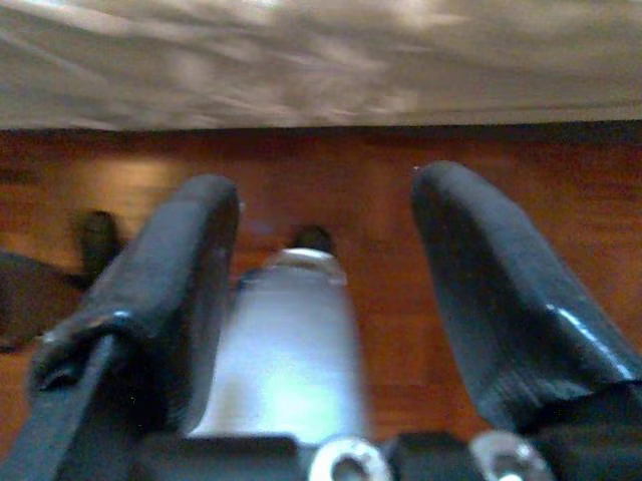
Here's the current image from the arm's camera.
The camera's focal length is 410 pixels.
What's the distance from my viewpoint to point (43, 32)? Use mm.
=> 263 mm.
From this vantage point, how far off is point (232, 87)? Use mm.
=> 357 mm.
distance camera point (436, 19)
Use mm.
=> 265 mm.
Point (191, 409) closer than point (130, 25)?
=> Yes.
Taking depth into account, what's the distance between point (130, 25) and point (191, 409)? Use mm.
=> 273 mm.
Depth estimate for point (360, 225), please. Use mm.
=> 668 mm.
